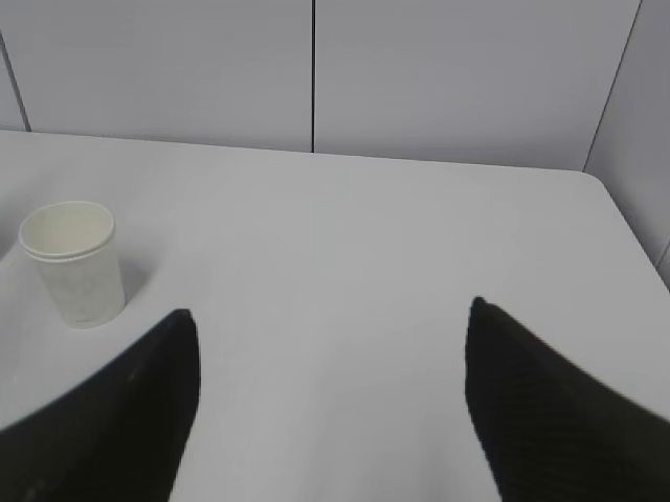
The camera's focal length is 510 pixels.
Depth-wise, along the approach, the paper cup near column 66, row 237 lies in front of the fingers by 31.0 cm.
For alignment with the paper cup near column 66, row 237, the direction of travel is left.
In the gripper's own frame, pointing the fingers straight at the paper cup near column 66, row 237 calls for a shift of 22.4 cm left and 11.6 cm down.
